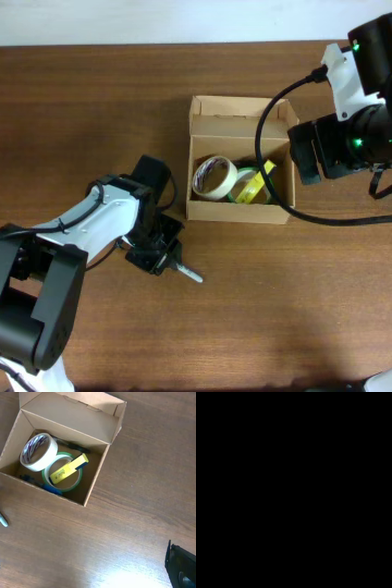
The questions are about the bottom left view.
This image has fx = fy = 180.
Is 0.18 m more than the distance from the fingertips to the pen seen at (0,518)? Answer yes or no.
no

